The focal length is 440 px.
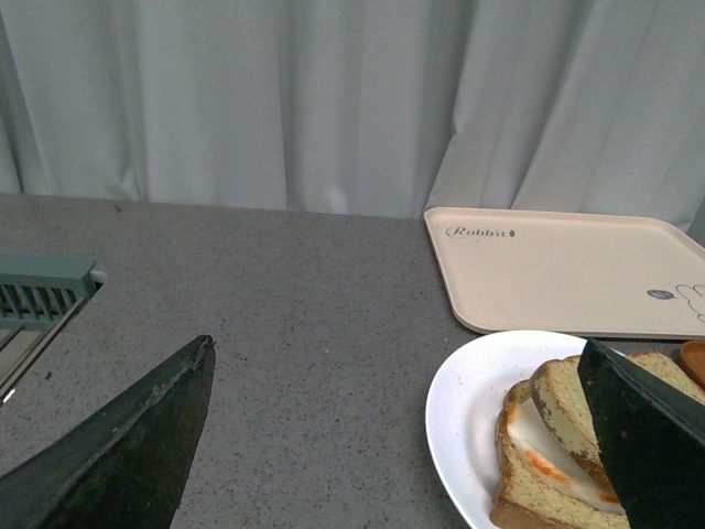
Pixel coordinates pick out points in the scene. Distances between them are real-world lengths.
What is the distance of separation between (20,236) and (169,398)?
0.63 metres

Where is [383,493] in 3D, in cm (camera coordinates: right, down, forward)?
(2.2, 15.5, 30.5)

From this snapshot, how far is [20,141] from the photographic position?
24.71 inches

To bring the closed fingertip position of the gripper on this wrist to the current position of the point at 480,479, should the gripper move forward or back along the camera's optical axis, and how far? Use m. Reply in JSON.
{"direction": "forward", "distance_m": 0.200}

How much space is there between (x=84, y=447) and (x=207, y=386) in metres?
0.03

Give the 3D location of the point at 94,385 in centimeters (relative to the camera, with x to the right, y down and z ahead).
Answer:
(-21.9, 9.6, 37.0)

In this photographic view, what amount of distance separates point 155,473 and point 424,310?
420 mm

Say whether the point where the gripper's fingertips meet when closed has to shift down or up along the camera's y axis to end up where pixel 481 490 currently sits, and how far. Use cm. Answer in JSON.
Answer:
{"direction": "down", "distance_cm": 12.9}

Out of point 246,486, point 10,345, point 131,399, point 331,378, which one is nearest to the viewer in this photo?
point 131,399

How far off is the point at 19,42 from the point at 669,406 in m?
0.72

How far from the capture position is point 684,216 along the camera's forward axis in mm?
673

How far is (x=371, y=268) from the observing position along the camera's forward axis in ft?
1.78

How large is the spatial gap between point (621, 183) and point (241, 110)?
0.56 m

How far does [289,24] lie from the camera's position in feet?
1.73

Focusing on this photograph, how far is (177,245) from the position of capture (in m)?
0.56

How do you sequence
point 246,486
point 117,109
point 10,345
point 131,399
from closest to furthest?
point 131,399, point 246,486, point 10,345, point 117,109

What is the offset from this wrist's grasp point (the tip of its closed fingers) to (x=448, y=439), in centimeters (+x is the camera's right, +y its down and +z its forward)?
(5.9, 10.2, 21.2)

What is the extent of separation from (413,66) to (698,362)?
444 mm

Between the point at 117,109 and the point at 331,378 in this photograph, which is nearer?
the point at 331,378

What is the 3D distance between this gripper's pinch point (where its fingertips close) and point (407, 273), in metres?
0.44

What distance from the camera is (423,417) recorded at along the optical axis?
36.2 centimetres

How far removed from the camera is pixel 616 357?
8.8 cm

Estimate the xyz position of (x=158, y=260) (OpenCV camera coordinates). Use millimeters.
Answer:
(-236, -13, 532)

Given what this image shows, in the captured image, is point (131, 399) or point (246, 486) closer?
point (131, 399)

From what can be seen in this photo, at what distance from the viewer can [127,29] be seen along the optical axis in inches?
21.17

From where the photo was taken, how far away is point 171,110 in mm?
585

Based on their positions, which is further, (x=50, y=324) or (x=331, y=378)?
(x=50, y=324)
